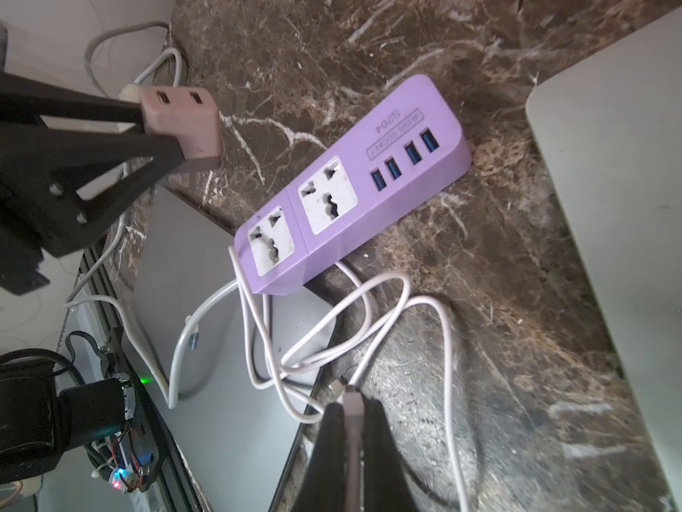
Tell me how much more distant the surface at column 44, row 327 is than the surface at column 290, row 272. Roughly is fine.

40 centimetres

Camera distance of the surface at column 307, row 70? Roughly is fine.

24 centimetres

Of the two, the surface at column 612, row 468 and the surface at column 194, row 216, which is closest to the camera?

the surface at column 612, row 468

